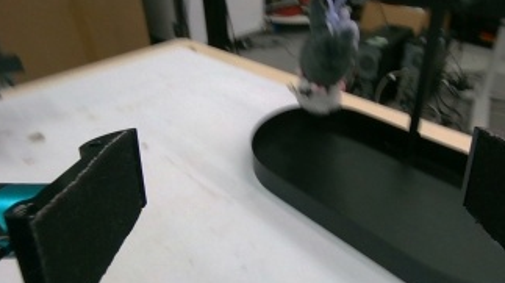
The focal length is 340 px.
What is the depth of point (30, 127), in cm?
47.6
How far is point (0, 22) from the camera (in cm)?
161.2
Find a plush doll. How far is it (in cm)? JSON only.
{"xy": [329, 53], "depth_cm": 35.0}
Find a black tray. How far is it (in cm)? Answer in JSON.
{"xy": [383, 199], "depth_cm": 33.1}
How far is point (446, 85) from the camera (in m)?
1.922
